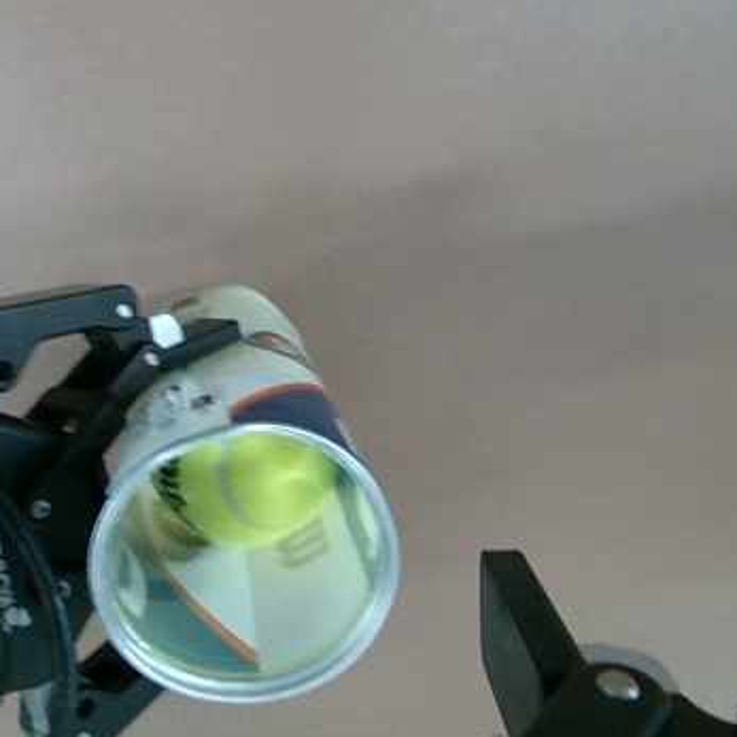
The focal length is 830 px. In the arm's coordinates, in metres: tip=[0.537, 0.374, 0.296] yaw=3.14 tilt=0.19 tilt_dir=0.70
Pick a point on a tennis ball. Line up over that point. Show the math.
Tennis ball: at (243, 489)
Going straight down, the gripper lands at: (284, 436)
Error right in the picture: about -0.012 m
Error up in the picture: about -0.017 m
Picture right, in the arm's axes = (cos(yaw), sin(yaw)) = (cos(3.14), sin(3.14)) = (-1.000, 0.002)
Picture up, in the arm's axes = (-sin(yaw), cos(yaw)) = (-0.002, -1.000)
Move = error right * picture right + error up * picture up = -0.012 * (-1.000, 0.002) + (-0.017) * (-0.002, -1.000) = (0.012, 0.017) m
New position = tip + move = (0.537, 0.374) + (0.012, 0.017) = (0.549, 0.391) m
Length of the move = sqrt(0.012^2 + 0.017^2) = 0.021 m
Lined up already (within 0.02 m)? 0.021 >= 0.02, so no
